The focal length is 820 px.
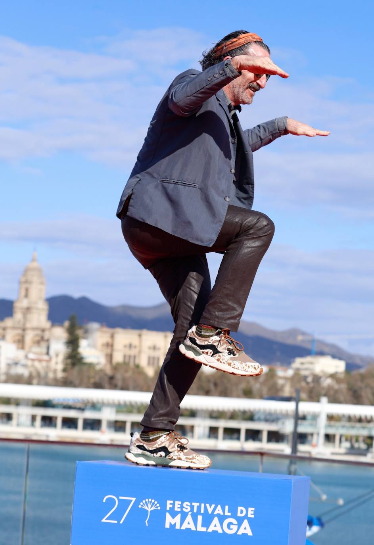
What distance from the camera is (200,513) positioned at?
2920 mm

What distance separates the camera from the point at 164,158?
3.11m

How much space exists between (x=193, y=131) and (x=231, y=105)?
0.26 meters

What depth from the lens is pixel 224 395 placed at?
78562 mm

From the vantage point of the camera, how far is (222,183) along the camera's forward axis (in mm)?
3072

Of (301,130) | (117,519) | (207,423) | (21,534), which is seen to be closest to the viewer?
(117,519)

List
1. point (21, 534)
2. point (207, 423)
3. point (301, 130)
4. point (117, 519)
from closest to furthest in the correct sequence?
point (117, 519), point (301, 130), point (21, 534), point (207, 423)

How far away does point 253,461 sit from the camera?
17.5ft

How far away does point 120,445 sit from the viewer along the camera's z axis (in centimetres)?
525

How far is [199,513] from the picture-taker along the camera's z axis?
9.57ft

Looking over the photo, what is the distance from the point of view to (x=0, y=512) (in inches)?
209

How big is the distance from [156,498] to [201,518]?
0.58 feet

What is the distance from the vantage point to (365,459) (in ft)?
172

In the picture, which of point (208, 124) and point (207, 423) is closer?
point (208, 124)

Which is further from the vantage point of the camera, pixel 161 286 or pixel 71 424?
pixel 71 424

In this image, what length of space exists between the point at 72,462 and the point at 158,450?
2734 millimetres

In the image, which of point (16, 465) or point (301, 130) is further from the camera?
point (16, 465)

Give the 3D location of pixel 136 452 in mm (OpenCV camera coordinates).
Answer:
(-195, 692, 3160)

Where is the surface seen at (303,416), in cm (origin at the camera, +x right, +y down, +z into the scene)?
(986, 1215, 6925)

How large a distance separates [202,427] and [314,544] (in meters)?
58.7

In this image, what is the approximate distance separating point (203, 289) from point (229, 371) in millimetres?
397

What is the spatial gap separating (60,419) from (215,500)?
63116 mm

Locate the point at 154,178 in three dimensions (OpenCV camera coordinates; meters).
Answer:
(-0.12, -0.35, 3.10)
